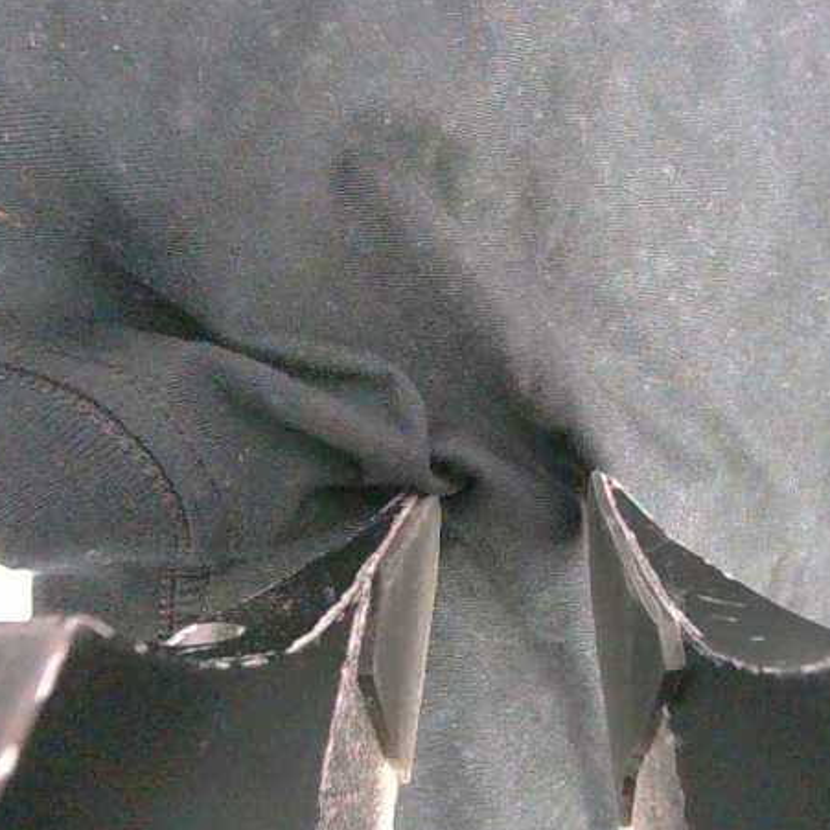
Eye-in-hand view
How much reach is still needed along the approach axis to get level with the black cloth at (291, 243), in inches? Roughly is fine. ~1 inch.
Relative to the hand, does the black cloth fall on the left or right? Left.
